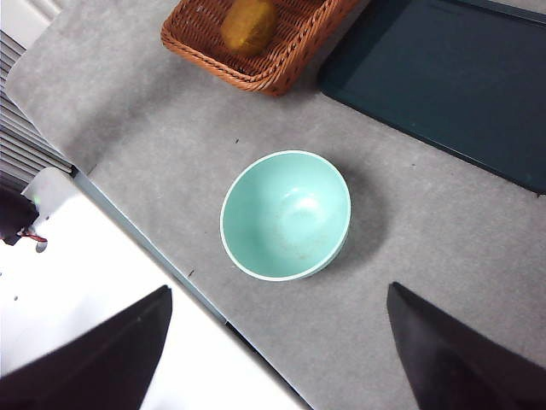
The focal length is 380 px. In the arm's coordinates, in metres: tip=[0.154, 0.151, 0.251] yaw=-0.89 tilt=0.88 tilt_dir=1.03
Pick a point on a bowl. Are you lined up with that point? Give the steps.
Bowl: pixel (286, 216)
Spot straight below the gripper: (383, 352)
Error right in the picture ≈ -0.079 m
Error up in the picture ≈ 0.126 m
Picture right, in the arm's axes = (cos(yaw), sin(yaw)) = (cos(-0.89), sin(-0.89)) = (0.629, -0.777)
Picture up, in the arm's axes = (-sin(yaw), cos(yaw)) = (0.777, 0.629)
Move = error right * picture right + error up * picture up = -0.079 * (0.629, -0.777) + 0.126 * (0.777, 0.629) = (0.048, 0.141) m
Goal = tip + move = (0.154, 0.151) + (0.048, 0.141) = (0.202, 0.292) m
Length of the move = sqrt(0.048^2 + 0.141^2) = 0.149 m
Lined up (within 0.02 m)? 0.149 >= 0.02, so no
